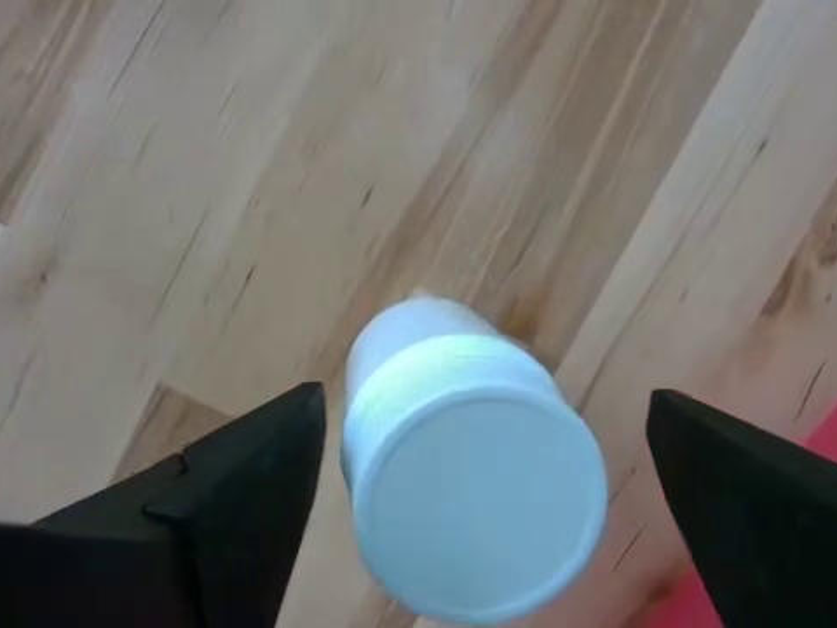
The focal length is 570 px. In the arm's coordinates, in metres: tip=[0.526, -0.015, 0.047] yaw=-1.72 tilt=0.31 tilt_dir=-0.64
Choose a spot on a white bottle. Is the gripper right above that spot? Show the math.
White bottle: pixel (473, 475)
Going straight down, the gripper lands at: (497, 418)
Gap right in the image ≈ -0.011 m
Gap up in the image ≈ 0.001 m
Image right, in the arm's axes = (cos(yaw), sin(yaw)) = (cos(-1.72), sin(-1.72)) = (-0.149, -0.989)
Image up, in the arm's axes = (-sin(yaw), cos(yaw)) = (0.989, -0.149)
Move = gap right × image right + gap up × image up = -0.011 × (-0.149, -0.989) + 0.001 × (0.989, -0.149) = (0.003, 0.011) m
Target = tip + move = (0.526, -0.015) + (0.003, 0.011) = (0.529, -0.004) m
Length of the move = √(0.003² + 0.011²) = 0.011 m
Lined up (within 0.02 m)? 0.011 < 0.02, so yes
